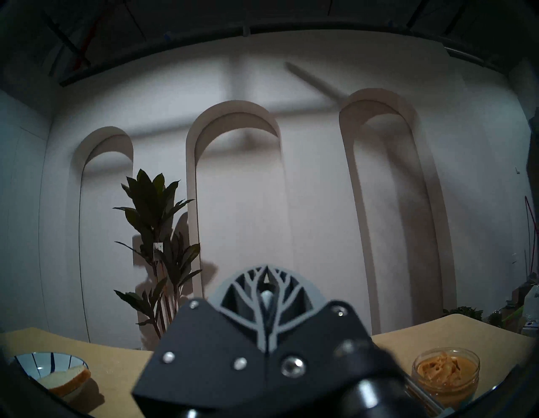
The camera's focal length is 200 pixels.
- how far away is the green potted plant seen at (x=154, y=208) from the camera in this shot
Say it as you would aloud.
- Fifty-three inches.
